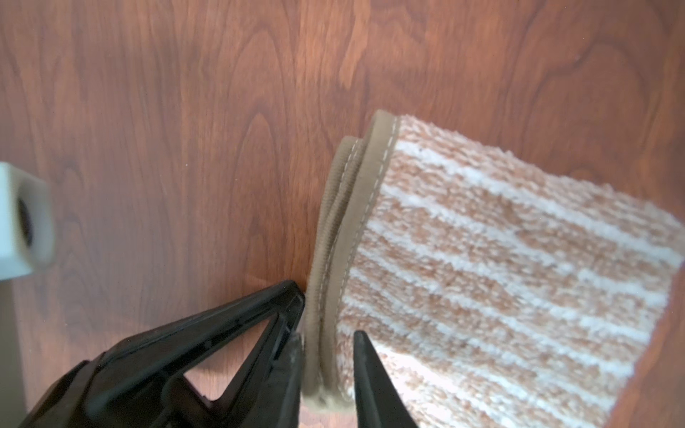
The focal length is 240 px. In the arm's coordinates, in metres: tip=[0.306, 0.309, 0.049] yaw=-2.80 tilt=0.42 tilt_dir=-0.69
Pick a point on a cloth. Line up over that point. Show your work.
Cloth: pixel (500, 271)
Where the gripper would land: (343, 320)
Gap right in the image ~ 0.065 m
Gap up in the image ~ 0.028 m
Image right, in the arm's axes = (cos(yaw), sin(yaw)) = (cos(-2.80), sin(-2.80)) = (-0.942, -0.335)
Image up, in the arm's axes = (-sin(yaw), cos(yaw)) = (0.335, -0.942)
Move = gap right * image right + gap up * image up = 0.065 * (-0.942, -0.335) + 0.028 * (0.335, -0.942) = (-0.052, -0.048) m
Goal = tip + move = (0.306, 0.309) + (-0.052, -0.048) = (0.254, 0.261) m
Distance to move = sqrt((-0.052)**2 + (-0.048)**2) = 0.071 m
Lined up already (within 0.02 m)? 0.071 >= 0.02, so no
